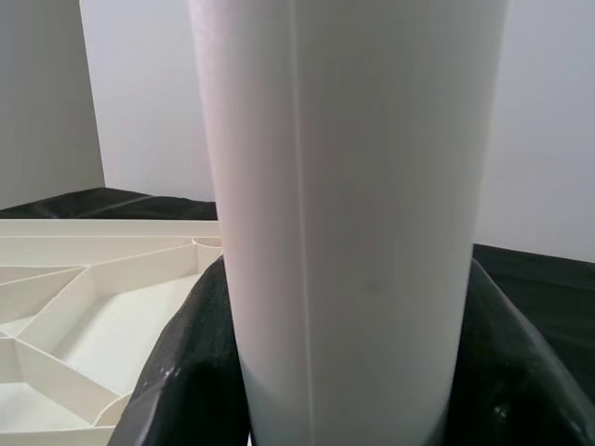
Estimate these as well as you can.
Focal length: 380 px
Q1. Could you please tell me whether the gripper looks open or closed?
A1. The gripper looks open, with its two dark fingers spread apart.

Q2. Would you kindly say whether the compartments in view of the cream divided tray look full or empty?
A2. They look empty.

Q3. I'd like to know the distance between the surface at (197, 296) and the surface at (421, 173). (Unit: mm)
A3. 43 millimetres

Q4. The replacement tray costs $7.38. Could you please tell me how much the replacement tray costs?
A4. The replacement tray costs $7.38.

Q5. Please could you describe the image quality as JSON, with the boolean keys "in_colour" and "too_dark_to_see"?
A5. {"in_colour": true, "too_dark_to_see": false}

